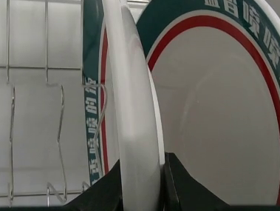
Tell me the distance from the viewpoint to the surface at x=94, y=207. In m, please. 0.077
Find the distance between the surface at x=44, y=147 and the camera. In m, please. 0.275
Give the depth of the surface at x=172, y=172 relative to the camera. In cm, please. 10.9
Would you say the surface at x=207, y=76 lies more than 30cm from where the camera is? No.
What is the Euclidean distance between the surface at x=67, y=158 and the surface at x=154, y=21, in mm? 158
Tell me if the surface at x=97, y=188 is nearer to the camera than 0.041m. No.
